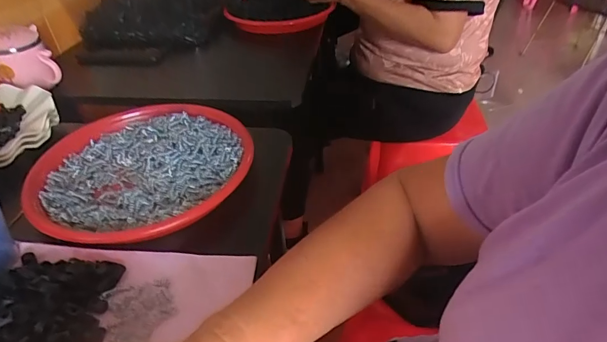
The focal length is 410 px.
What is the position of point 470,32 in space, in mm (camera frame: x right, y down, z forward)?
(341, -283, 820)

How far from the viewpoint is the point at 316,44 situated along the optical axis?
36.46 inches

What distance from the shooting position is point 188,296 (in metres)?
0.340

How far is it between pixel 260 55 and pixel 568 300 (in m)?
0.797

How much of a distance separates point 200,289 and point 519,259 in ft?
0.804

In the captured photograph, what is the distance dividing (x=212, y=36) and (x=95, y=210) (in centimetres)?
56.6

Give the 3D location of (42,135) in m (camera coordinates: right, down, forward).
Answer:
(-0.326, -0.045, 0.513)

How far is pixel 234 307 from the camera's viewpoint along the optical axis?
0.277 m

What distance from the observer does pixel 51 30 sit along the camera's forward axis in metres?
0.760

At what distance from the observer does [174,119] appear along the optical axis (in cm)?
50.4

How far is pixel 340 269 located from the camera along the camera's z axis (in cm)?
31.3

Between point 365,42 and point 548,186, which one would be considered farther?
point 365,42

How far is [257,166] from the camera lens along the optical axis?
575mm

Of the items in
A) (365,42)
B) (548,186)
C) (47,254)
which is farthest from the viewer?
(365,42)

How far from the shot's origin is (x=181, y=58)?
803mm

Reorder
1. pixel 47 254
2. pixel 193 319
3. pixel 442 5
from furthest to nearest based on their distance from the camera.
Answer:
pixel 442 5
pixel 47 254
pixel 193 319

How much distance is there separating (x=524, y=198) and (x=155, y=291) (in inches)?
11.53

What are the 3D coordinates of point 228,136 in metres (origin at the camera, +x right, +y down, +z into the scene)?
(-0.091, -0.042, 0.494)

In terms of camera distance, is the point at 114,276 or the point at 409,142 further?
the point at 409,142

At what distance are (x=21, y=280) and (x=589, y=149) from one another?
412mm

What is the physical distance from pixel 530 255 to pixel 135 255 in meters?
0.321

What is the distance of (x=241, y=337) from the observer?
10.02 inches

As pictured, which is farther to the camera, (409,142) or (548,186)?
(409,142)
